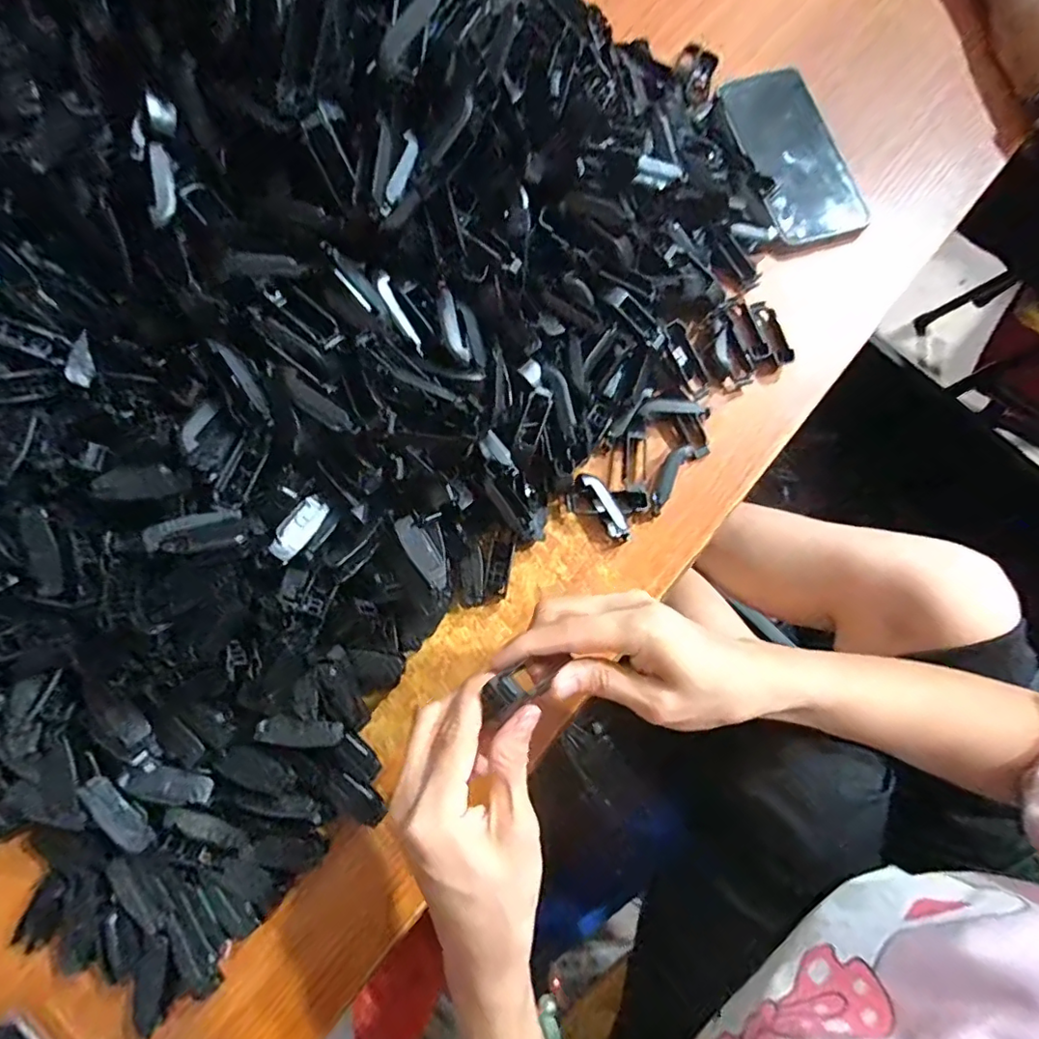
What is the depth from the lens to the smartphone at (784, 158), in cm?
44.9
